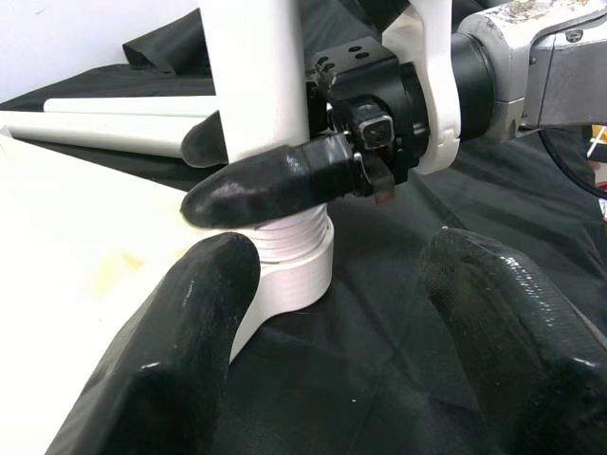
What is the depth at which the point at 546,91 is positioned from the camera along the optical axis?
165 mm

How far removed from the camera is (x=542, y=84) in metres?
0.16

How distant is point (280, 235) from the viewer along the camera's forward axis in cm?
17.2

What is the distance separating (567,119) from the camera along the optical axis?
17.1cm

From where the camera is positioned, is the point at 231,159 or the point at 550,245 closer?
the point at 231,159

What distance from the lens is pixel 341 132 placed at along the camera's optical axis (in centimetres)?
15.0

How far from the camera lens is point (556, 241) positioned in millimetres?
256

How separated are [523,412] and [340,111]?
11.5 centimetres

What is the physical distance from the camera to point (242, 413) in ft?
0.56

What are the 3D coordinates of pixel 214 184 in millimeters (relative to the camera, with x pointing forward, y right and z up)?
(147, -35, 16)

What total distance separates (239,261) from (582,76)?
0.534ft

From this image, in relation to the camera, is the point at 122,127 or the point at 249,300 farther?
the point at 122,127

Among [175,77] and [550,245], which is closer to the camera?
[550,245]

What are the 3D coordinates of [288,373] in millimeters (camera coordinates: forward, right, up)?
(185, -8, -70)

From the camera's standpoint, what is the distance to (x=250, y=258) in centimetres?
9.9

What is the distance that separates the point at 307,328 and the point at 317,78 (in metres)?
0.12

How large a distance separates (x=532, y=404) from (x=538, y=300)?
1.6cm

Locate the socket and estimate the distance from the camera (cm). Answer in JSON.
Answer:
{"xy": [295, 266], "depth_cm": 18.7}
